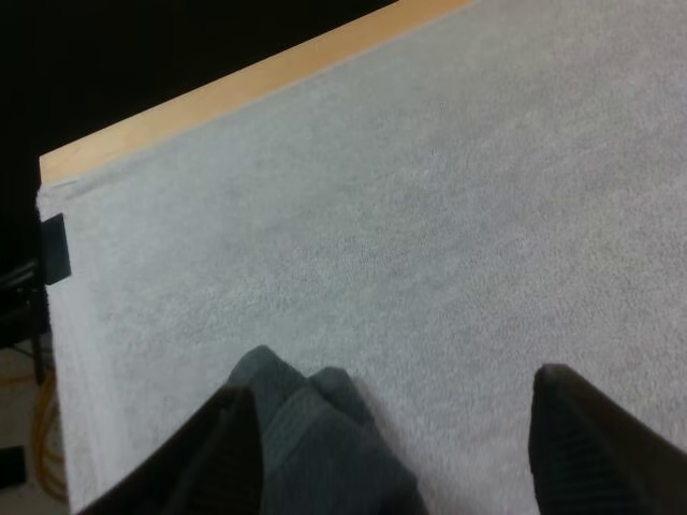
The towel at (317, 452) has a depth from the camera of 37.0 centimeters.
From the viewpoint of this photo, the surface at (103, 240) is 55.2 centimeters away.
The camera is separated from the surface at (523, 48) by 56.0 centimeters.
